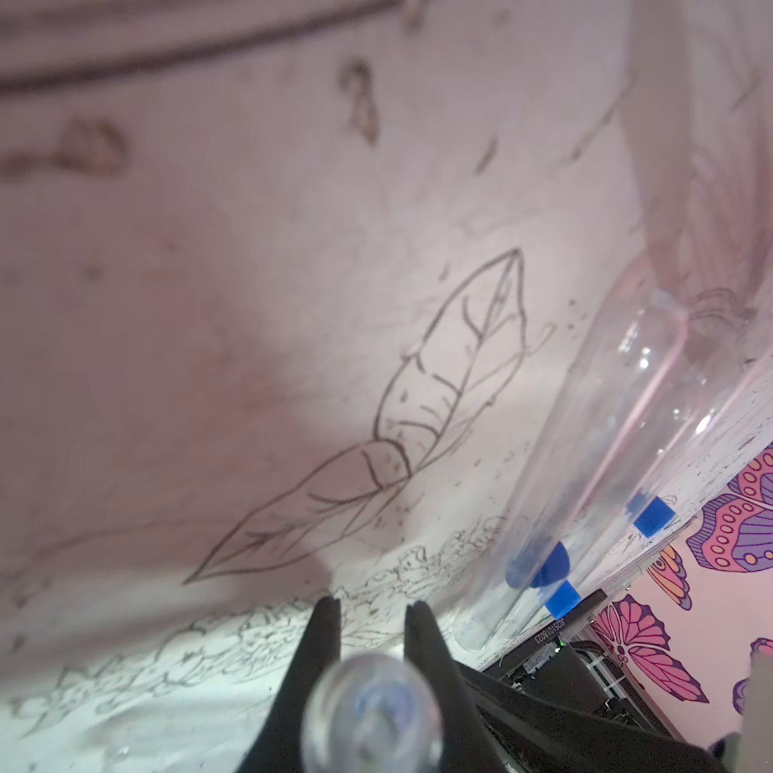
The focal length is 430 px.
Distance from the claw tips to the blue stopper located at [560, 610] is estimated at 14.4 centimeters.
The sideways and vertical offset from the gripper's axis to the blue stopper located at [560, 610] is 8.6 centimeters to the right and 9.2 centimeters down.
